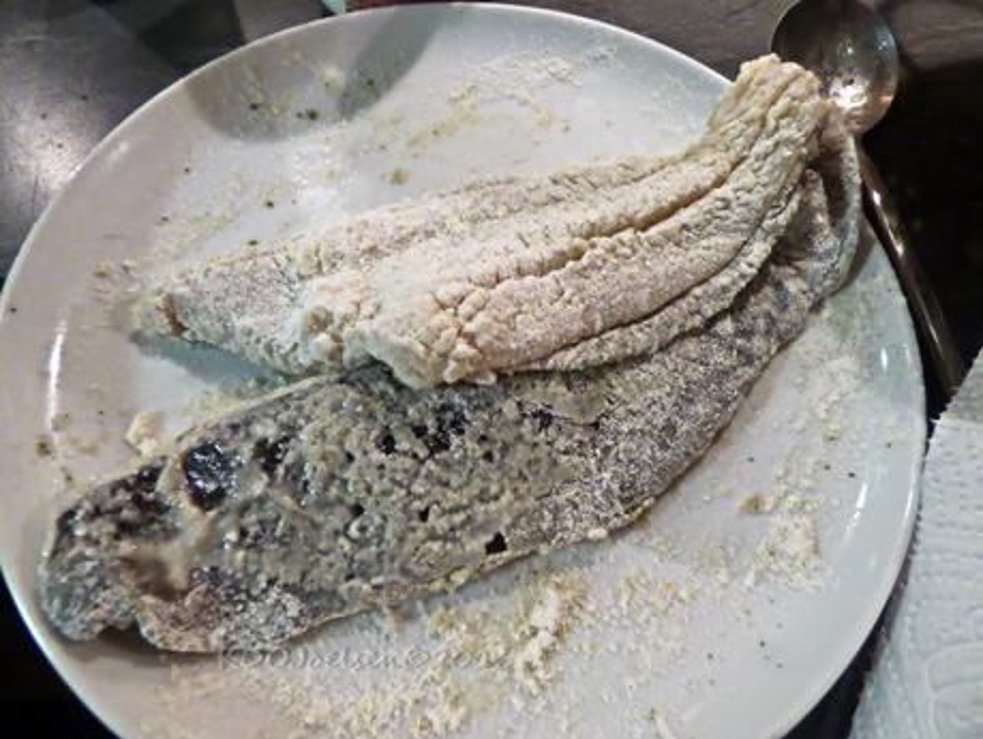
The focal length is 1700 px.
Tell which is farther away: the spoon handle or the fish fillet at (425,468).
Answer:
spoon handle
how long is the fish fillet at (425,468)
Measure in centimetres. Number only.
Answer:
23.4
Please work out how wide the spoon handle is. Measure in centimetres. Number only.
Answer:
0.8
